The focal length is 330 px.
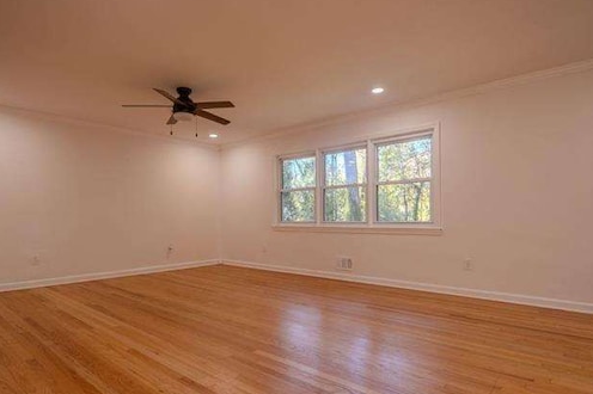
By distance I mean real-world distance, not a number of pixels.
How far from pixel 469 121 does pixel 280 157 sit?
10.4 ft

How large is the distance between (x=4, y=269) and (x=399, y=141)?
582cm

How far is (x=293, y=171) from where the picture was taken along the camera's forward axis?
617cm

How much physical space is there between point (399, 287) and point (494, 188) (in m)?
1.73

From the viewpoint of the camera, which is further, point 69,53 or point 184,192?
point 184,192

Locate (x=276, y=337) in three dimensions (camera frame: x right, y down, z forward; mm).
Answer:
(-171, 1182, 2680)

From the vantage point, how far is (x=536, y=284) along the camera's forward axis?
3666 mm

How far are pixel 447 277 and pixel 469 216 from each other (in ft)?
2.67

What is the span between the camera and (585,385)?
195cm

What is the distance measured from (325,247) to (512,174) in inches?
108

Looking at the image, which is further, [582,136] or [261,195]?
[261,195]

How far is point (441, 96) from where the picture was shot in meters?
4.39

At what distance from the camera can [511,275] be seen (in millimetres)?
3814

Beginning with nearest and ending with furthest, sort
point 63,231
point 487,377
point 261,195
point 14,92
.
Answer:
point 487,377, point 14,92, point 63,231, point 261,195

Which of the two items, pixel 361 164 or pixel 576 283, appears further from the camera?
pixel 361 164

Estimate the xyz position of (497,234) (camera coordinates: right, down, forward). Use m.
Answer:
(2.35, 0.45, 3.93)

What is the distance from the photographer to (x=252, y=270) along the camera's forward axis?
609 cm

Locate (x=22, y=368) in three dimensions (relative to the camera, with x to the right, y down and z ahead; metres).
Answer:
(-1.86, 1.16, 2.09)

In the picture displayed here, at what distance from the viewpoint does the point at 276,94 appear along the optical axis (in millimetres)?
4312

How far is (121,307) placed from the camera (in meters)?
3.56

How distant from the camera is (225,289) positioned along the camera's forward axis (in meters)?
4.48

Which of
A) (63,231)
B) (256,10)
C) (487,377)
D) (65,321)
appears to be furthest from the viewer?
(63,231)

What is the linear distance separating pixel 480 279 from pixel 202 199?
512cm
